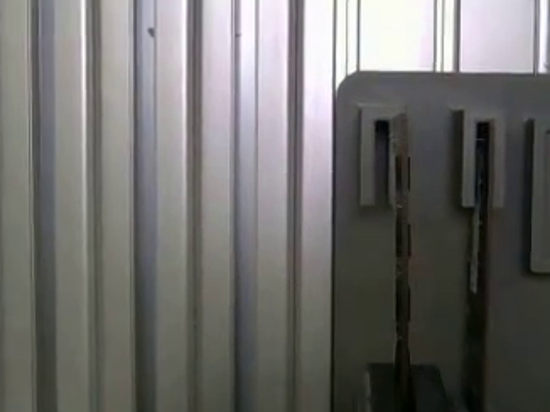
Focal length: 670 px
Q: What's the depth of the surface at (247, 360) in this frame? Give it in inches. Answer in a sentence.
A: The scene depth at the surface at (247, 360) is 10.7 inches.
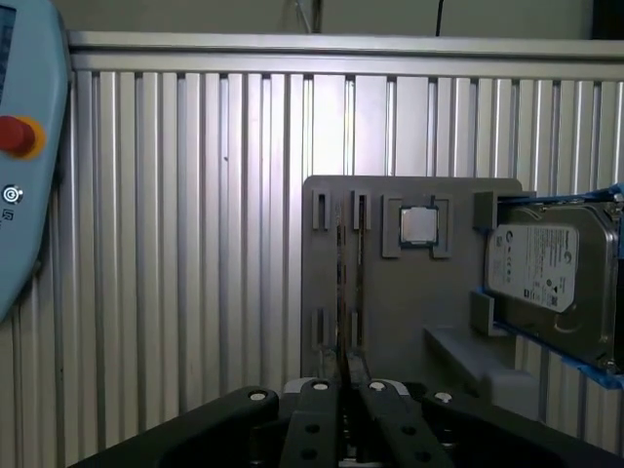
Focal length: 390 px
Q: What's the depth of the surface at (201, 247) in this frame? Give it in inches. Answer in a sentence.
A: The scene depth at the surface at (201, 247) is 14.3 inches.
